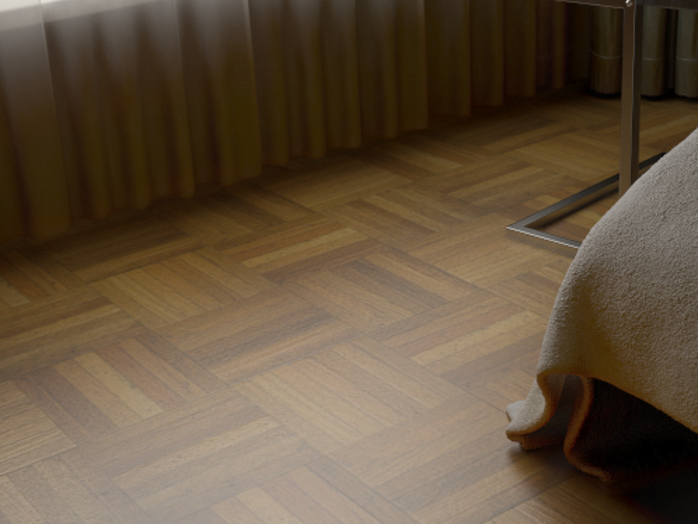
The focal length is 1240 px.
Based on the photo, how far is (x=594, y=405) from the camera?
1652 millimetres

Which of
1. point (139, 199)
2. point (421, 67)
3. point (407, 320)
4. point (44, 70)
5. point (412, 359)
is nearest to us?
point (412, 359)

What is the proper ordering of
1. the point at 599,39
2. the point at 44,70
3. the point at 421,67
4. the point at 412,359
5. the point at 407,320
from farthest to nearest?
1. the point at 599,39
2. the point at 421,67
3. the point at 44,70
4. the point at 407,320
5. the point at 412,359

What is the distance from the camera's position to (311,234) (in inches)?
97.5

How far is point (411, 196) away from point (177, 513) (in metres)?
1.17

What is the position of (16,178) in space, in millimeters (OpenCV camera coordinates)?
(-652, -163, 2410)

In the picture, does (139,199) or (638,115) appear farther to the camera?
(139,199)

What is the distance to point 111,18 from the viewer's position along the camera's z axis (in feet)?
7.88

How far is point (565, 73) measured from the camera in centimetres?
317

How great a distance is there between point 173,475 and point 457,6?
5.18 feet

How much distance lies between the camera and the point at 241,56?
260cm

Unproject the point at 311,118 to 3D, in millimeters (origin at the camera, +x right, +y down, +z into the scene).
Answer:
(-83, -320, 2751)

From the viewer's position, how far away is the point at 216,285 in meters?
2.28

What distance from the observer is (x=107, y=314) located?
2.19 meters

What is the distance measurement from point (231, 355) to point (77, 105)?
705mm

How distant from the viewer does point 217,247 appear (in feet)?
8.02

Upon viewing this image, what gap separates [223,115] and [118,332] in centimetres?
65

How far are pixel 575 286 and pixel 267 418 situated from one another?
21.9 inches

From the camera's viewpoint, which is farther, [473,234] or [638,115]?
[473,234]

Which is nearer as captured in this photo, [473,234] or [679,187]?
[679,187]

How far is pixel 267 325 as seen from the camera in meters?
2.11

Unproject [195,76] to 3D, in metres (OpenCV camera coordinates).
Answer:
(-0.32, -0.39, 2.59)

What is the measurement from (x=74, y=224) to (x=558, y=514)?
139cm
